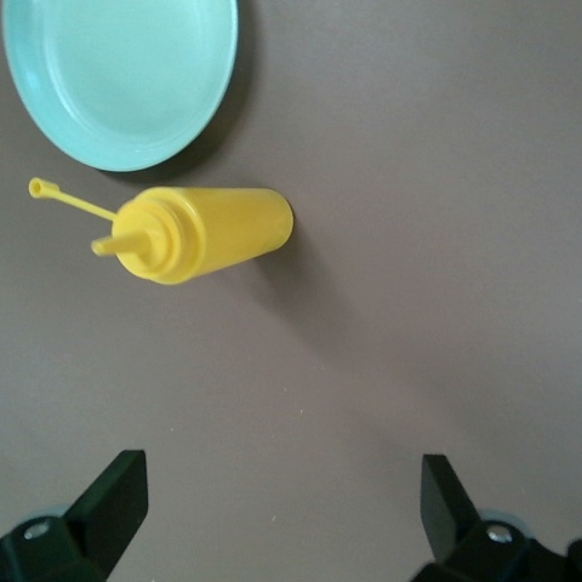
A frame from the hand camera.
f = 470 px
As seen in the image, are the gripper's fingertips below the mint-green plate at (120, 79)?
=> yes
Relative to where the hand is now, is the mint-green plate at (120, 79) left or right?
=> left
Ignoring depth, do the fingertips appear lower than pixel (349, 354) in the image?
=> yes
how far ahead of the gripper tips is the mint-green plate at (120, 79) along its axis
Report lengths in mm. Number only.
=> 226
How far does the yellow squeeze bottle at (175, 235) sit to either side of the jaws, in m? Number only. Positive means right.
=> -0.055
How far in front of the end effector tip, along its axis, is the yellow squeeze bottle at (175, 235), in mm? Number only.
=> 61
